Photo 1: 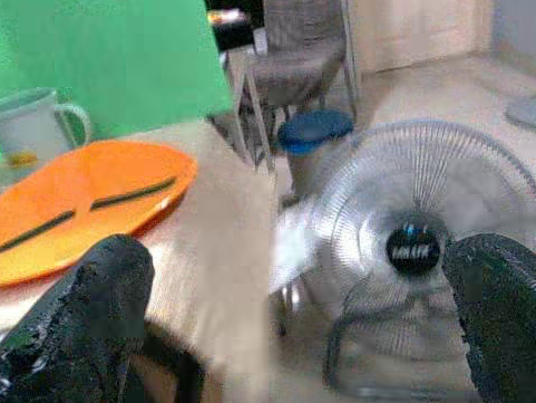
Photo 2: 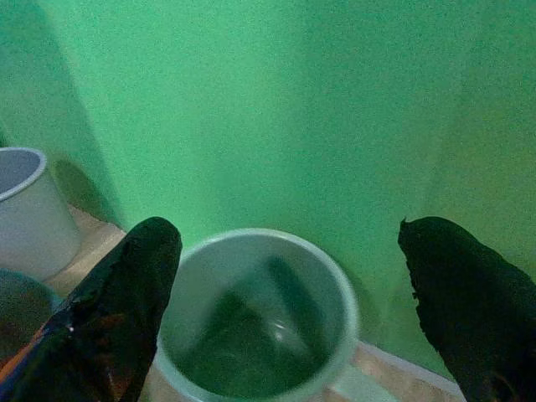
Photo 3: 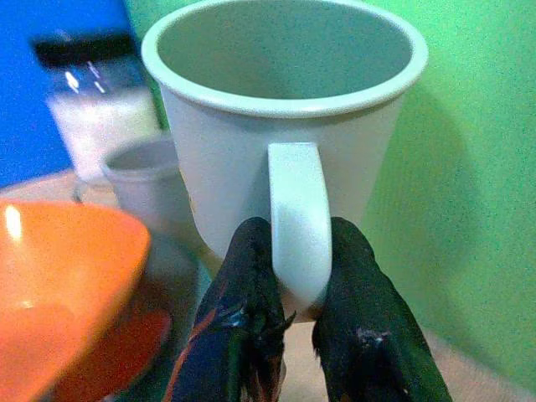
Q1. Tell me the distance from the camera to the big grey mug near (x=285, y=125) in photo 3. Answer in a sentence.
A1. From where the picture was taken, the big grey mug near (x=285, y=125) in photo 3 is about 3 inches away.

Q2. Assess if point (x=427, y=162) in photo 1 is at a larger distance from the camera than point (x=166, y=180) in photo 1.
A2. Yes.

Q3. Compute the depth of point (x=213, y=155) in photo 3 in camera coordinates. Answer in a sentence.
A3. The camera is separated from point (x=213, y=155) in photo 3 by 4 inches.

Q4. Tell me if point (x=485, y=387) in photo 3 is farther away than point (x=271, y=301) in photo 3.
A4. Yes.

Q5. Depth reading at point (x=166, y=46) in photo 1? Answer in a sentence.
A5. The distance from the camera to point (x=166, y=46) in photo 1 is 20 inches.

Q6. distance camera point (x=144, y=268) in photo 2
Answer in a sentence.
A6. Seen from the camera, point (x=144, y=268) in photo 2 lies at a depth of 3 inches.

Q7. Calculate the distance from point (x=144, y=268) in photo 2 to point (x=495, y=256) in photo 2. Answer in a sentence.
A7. Measured point to point, point (x=144, y=268) in photo 2 and point (x=495, y=256) in photo 2 are 3 inches apart.

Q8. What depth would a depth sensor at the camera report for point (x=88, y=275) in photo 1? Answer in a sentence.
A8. From the lens, point (x=88, y=275) in photo 1 is about 3 inches away.

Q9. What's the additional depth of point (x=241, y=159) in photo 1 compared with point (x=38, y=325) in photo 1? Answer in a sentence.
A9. Along the depth axis, point (x=241, y=159) in photo 1 lies beyond point (x=38, y=325) in photo 1 by 17 inches.

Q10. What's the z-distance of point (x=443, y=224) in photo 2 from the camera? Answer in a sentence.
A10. The camera is separated from point (x=443, y=224) in photo 2 by 3 inches.

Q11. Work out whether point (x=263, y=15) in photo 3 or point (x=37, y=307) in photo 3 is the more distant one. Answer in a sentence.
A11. Between point (x=263, y=15) in photo 3 and point (x=37, y=307) in photo 3, the more distant from the lens is point (x=37, y=307) in photo 3.

